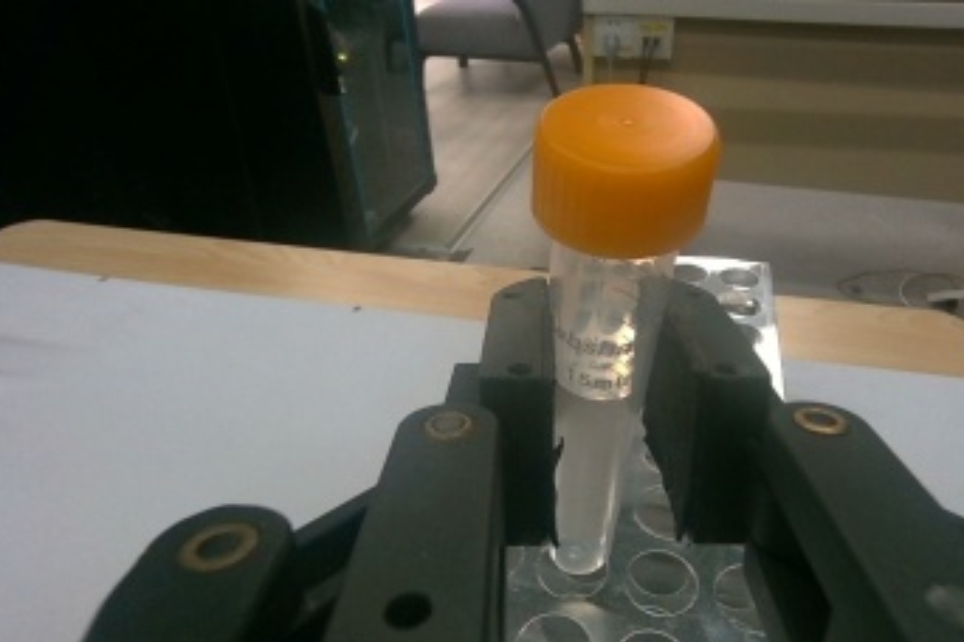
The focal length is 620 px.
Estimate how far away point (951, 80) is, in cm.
119.1
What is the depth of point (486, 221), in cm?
206.2
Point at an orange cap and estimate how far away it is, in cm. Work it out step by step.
Position in the image: (627, 145)
Opposite edges: (534, 171), (714, 171)
Span in the image = 714 - 534 = 180 px
Actual span ≈ 1.8 cm
Distance = focal length · actual span / span in the image = 620 · 1.8 / 180 = 6.2 cm
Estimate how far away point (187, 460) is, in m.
0.297
